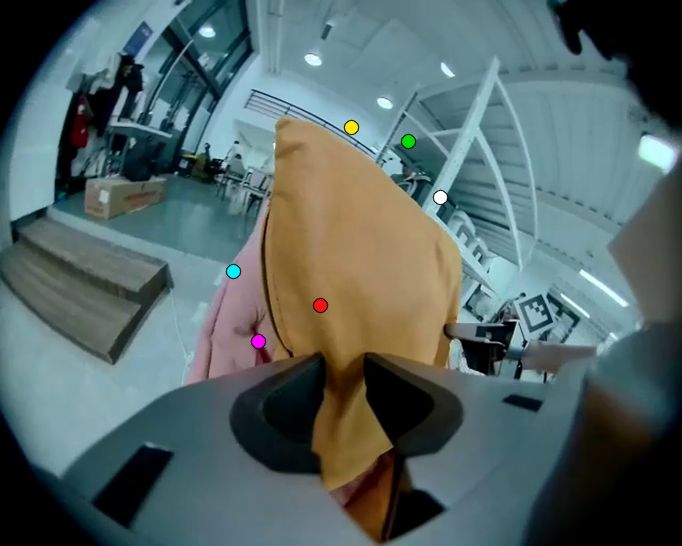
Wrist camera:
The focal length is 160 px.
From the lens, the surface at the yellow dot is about 4169 mm away.
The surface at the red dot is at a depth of 110 mm.
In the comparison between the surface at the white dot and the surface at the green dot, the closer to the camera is the surface at the white dot.
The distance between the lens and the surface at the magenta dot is 255 mm.
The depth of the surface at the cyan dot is 249 mm.
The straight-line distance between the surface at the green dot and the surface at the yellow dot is 5359 mm.
